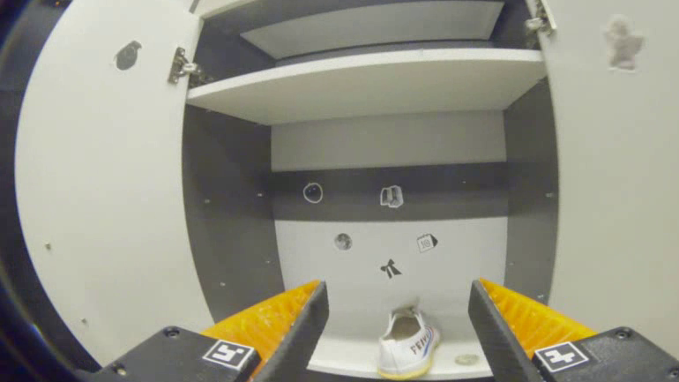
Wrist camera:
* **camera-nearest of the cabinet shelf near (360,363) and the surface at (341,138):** the cabinet shelf near (360,363)
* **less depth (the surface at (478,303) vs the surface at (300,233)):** the surface at (478,303)
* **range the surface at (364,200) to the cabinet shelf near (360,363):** 35 centimetres
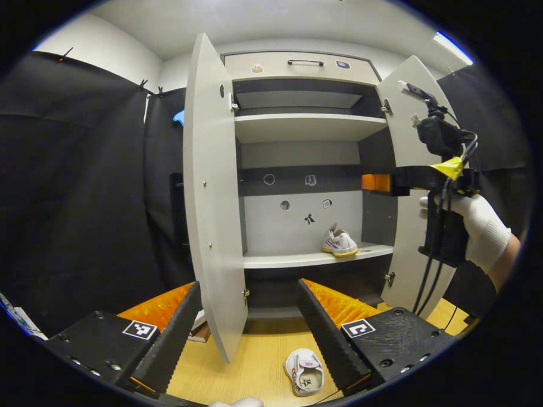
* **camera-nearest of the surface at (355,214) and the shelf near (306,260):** the shelf near (306,260)
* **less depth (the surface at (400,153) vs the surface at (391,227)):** the surface at (400,153)
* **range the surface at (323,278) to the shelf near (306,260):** 30 centimetres
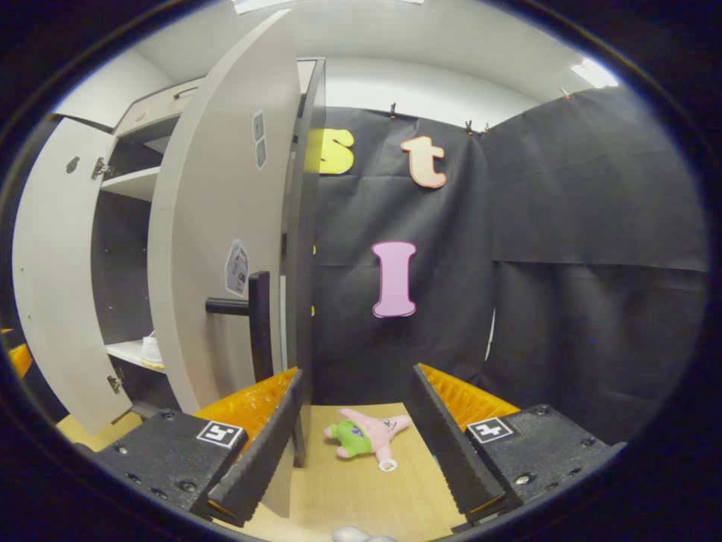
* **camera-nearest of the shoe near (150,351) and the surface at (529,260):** the shoe near (150,351)
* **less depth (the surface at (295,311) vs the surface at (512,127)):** the surface at (295,311)
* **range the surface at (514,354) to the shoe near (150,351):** 118 centimetres
